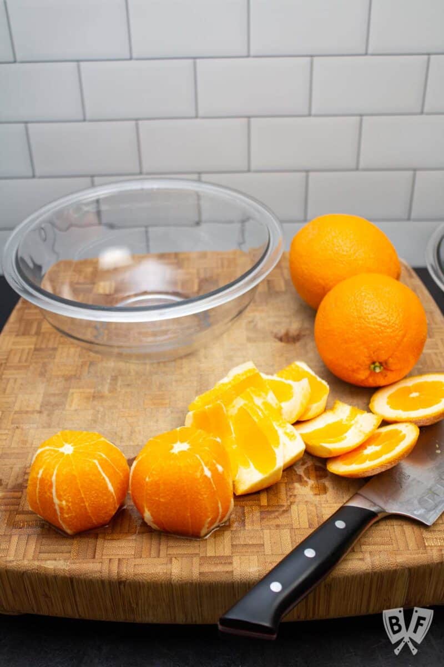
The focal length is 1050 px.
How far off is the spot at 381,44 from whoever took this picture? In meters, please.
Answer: Approximately 0.932 m
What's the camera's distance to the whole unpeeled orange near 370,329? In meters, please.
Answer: Approximately 0.741 m
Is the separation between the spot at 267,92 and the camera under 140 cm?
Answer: Yes
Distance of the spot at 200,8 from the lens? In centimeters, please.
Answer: Approximately 91.3 cm
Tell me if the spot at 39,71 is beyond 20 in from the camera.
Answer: Yes
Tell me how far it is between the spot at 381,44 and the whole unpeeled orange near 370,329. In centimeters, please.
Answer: Approximately 32.0 cm
